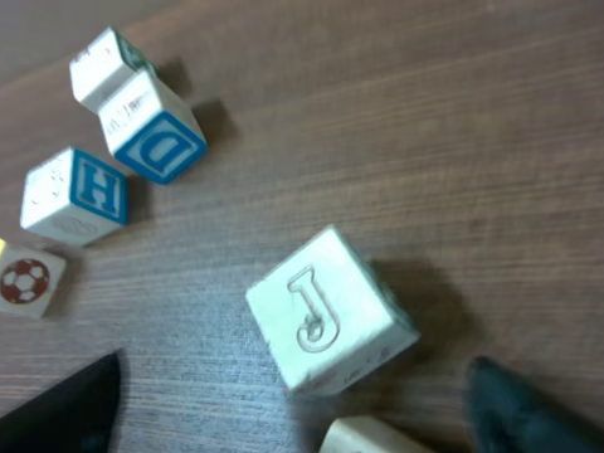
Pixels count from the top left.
Q: Nudge the pale cube at x=5, y=277 a little rightward in the picture: are the small white wooden letter cube at x=154, y=136 and the pale cube at x=5, y=277 then further apart or closer together?
A: Closer together.
Q: In the horizontal range covered by the small white wooden letter cube at x=154, y=136 and the pale cube at x=5, y=277, is the pale cube at x=5, y=277 at the right or left end?
A: Left.
Q: With scissors working down from the picture's top, which of the small white wooden letter cube at x=154, y=136 or the pale cube at x=5, y=277 do they reach first?
A: The small white wooden letter cube.
